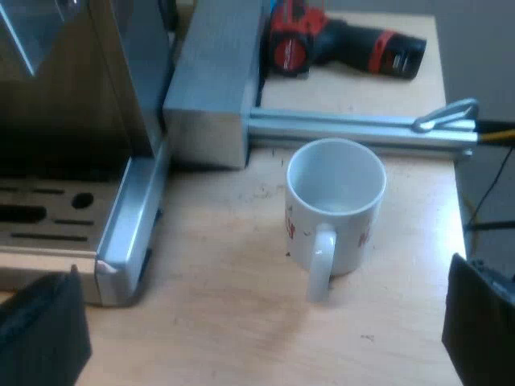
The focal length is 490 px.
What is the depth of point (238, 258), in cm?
46.7
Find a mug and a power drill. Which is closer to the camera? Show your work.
Mug: at (334, 201), depth ≈ 47.4 cm
Power drill: at (346, 44), depth ≈ 62.1 cm
Depths: 47.4 < 62.1
Answer: mug
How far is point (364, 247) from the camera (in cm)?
43.5
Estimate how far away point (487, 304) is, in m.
0.09
